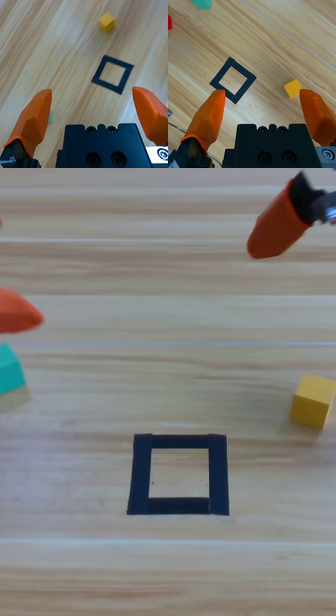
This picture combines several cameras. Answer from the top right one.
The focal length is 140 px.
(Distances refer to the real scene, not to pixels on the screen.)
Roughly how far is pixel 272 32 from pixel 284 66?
0.345 feet

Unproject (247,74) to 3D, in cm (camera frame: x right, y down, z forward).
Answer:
(-1.3, -2.6, 40.8)

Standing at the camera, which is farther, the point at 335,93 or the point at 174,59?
the point at 174,59

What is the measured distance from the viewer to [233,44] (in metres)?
0.41

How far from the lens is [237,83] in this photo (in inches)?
16.17

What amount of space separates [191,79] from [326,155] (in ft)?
1.39

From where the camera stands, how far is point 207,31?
1.393 ft

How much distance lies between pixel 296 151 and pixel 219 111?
78 mm

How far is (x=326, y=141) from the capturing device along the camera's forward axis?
10.0 cm

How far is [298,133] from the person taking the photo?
2.95 inches

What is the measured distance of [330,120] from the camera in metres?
0.10

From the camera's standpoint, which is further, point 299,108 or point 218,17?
point 218,17

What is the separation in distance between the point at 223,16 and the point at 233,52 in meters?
0.12

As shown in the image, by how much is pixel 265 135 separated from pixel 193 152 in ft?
0.15

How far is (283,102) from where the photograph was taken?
1.298ft

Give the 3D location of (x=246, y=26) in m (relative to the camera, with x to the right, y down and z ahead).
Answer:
(-0.017, -0.173, 0.413)

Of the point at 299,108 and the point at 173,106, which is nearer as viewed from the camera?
the point at 299,108

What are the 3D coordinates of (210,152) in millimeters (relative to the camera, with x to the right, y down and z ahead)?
(-125, 207, 414)

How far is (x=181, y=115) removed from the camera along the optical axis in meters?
0.42

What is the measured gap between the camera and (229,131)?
0.41m

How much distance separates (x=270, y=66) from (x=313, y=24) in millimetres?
173
